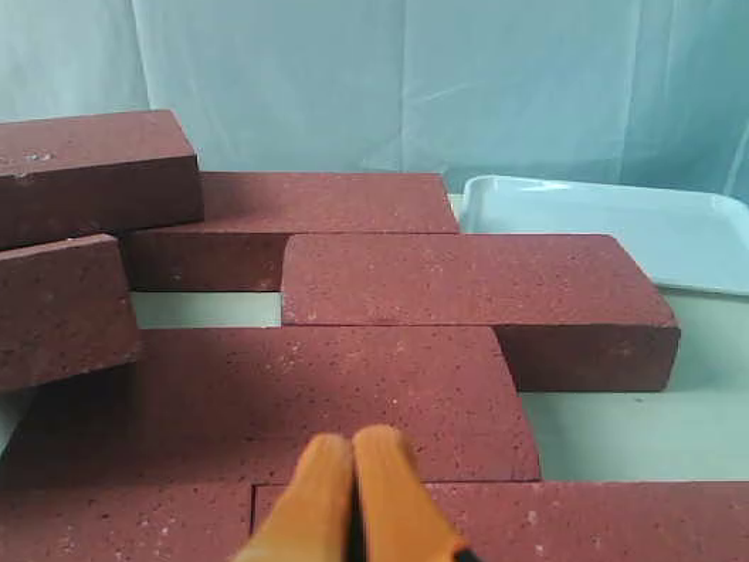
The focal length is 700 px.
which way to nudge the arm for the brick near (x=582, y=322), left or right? right
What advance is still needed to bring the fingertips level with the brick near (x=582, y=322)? 27.4 centimetres
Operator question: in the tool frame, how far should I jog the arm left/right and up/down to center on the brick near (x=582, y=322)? 13.2 centimetres to the right, 8.3 centimetres down
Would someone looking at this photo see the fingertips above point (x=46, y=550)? yes
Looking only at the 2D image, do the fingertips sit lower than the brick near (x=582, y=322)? yes
